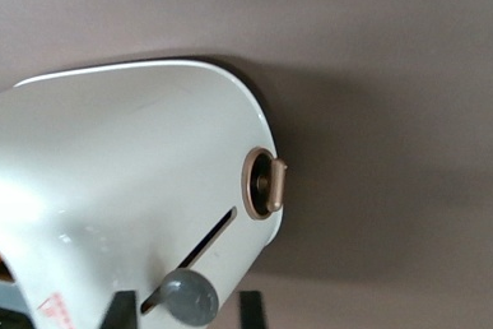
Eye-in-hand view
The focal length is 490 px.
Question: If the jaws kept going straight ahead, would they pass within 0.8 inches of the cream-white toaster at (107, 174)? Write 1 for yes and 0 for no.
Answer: 0

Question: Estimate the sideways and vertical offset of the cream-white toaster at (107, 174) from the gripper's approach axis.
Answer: In the gripper's own frame, pointing the fingers straight at the cream-white toaster at (107, 174) calls for a shift of 1.4 inches left and 1.3 inches up.

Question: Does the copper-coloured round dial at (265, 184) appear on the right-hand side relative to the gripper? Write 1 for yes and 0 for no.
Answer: 1

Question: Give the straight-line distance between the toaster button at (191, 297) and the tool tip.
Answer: That's about 1.2 inches.

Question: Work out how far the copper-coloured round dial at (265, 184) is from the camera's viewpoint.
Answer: I'd estimate 10.6 inches.

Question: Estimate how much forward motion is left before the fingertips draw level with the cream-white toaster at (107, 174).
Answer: 1.7 inches forward.

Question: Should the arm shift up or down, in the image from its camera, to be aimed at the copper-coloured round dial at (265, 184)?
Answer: Shift up, then it points at the copper-coloured round dial at (265, 184).

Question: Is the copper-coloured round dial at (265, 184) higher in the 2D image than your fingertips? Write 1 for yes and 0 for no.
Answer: 1.

